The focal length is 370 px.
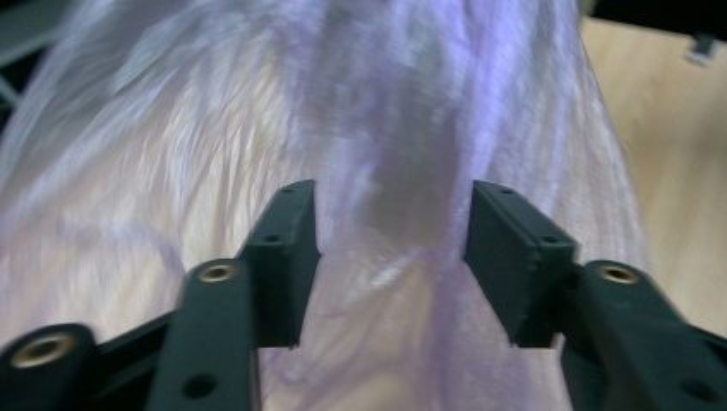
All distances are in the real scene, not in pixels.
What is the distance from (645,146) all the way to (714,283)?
0.140 m

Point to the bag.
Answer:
(386, 129)

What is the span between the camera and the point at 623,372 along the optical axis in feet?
0.164

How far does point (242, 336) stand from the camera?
0.056 metres

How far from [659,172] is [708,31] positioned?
259mm

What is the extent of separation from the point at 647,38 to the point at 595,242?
0.330 m

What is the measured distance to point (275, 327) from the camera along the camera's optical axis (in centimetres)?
8.0

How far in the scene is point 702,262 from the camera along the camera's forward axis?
0.884 feet

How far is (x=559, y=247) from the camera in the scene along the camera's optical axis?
2.79 inches

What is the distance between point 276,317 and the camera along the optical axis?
3.11 inches

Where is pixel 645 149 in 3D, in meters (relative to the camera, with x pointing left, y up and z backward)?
(-0.263, 0.051, -0.341)

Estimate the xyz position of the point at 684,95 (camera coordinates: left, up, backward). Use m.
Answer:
(-0.335, 0.114, -0.381)

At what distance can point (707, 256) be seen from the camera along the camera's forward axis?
27.2 cm

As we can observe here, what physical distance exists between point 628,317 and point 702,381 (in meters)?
0.012

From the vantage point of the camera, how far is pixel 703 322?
0.801ft

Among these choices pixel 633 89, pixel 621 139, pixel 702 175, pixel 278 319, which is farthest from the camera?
pixel 633 89

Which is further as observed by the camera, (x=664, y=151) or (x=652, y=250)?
(x=664, y=151)

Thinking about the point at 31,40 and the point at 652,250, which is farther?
the point at 31,40
